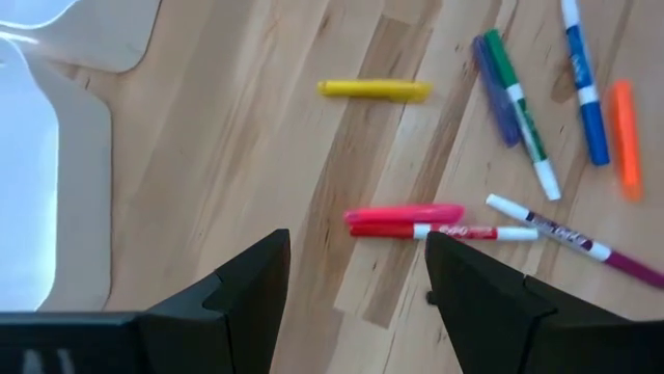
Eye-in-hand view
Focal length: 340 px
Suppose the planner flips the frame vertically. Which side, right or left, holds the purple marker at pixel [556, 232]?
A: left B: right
B
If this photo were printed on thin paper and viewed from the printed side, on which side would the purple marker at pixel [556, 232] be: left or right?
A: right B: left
A
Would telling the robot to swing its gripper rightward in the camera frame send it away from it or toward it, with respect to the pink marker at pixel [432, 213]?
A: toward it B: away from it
A
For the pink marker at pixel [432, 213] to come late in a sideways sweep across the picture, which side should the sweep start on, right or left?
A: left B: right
A
